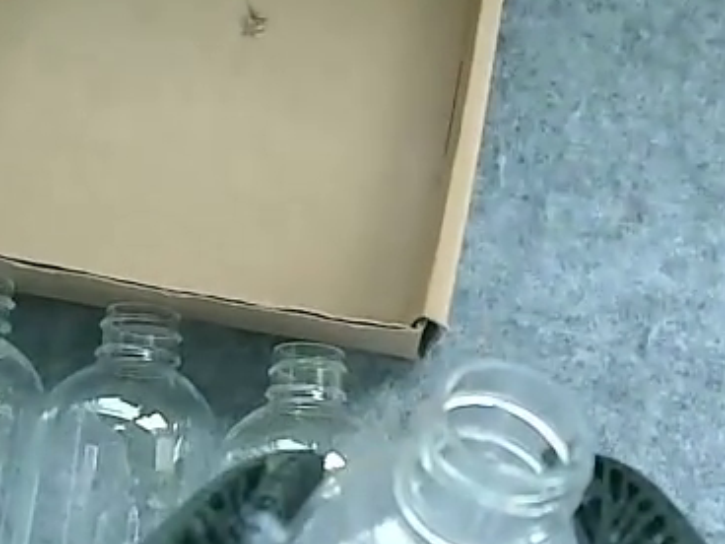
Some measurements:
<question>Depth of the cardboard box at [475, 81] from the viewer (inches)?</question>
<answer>8.7 in</answer>
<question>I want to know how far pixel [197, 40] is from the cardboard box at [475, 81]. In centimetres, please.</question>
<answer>9.4 cm</answer>
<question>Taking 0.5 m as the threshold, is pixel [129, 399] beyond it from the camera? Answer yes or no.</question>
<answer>no</answer>
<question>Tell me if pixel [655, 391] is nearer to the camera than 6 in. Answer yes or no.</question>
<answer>no</answer>
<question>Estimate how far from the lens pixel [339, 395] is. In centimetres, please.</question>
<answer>23.4 cm</answer>
